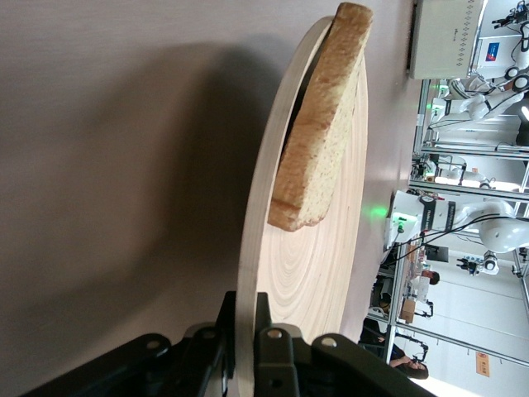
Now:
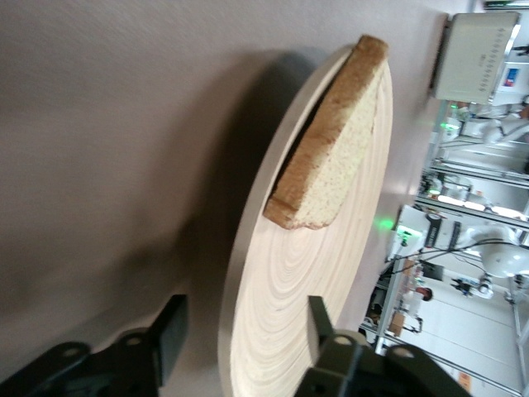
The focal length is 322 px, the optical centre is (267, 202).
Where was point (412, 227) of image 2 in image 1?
[407, 212]
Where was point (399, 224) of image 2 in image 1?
[393, 211]
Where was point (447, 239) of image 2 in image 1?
[443, 220]
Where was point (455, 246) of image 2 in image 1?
[453, 226]
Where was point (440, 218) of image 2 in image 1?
[434, 200]
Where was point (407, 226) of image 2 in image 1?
[402, 211]
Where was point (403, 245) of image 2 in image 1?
[400, 231]
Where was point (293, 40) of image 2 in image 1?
[220, 22]
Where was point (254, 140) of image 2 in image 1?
[186, 137]
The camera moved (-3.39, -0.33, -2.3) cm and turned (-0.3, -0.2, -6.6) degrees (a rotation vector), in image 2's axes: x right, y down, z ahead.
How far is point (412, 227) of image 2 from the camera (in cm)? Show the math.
In image 1: (407, 212)
Lens distortion: small
Without the rotation = (407, 212) rotated by (0.3, 0.2, 6.6) degrees = (406, 226)
Parallax in x = 406 - 412 = -6 px, too small to triangulate
Depth by eye ~ 118.3 cm
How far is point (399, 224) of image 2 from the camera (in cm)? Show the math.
In image 1: (393, 211)
Lens distortion: small
Without the rotation = (393, 211) rotated by (0.3, 0.2, 6.6) degrees = (392, 224)
Parallax in x = 392 - 399 = -7 px, too small to triangulate
Depth by eye ~ 119.8 cm
